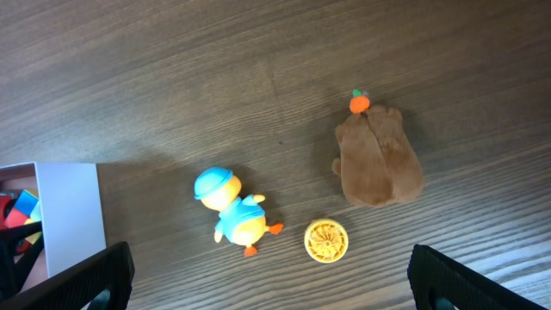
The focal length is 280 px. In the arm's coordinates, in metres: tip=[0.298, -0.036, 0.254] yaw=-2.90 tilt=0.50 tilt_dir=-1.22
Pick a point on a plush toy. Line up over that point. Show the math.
Plush toy: at (377, 167)
Spot straight below the gripper: (286, 196)
Error right in the picture ≈ 0.090 m
Error up in the picture ≈ 0.035 m
Picture right, in the arm's axes = (cos(yaw), sin(yaw)) = (cos(-2.90), sin(-2.90)) = (-0.971, -0.239)
Picture up, in the arm's axes = (-sin(yaw), cos(yaw)) = (0.239, -0.971)
Move = error right × picture right + error up × picture up = 0.090 × (-0.971, -0.239) + 0.035 × (0.239, -0.971) = (-0.079, -0.055) m
Goal = tip + move = (0.298, -0.036) + (-0.079, -0.055) = (0.219, -0.091) m
Distance to move = √((-0.079)² + (-0.055)²) = 0.096 m
Already lined up (within 0.02 m)? 0.096 ≥ 0.02, so no
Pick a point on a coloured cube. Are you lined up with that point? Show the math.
Coloured cube: at (15, 219)
Spot straight below the gripper: (286, 196)
Error right in the picture ≈ -0.329 m
Error up in the picture ≈ -0.027 m
Picture right, in the arm's axes = (cos(yaw), sin(yaw)) = (cos(-2.90), sin(-2.90)) = (-0.971, -0.239)
Picture up, in the arm's axes = (-sin(yaw), cos(yaw)) = (0.239, -0.971)
Move = error right × picture right + error up × picture up = -0.329 × (-0.971, -0.239) + (-0.027) × (0.239, -0.971) = (0.313, 0.105) m
Goal = tip + move = (0.298, -0.036) + (0.313, 0.105) = (0.611, 0.069) m
Distance to move = √(0.313² + 0.105²) = 0.330 m
Lined up (within 0.02 m)? 0.330 ≥ 0.02, so no
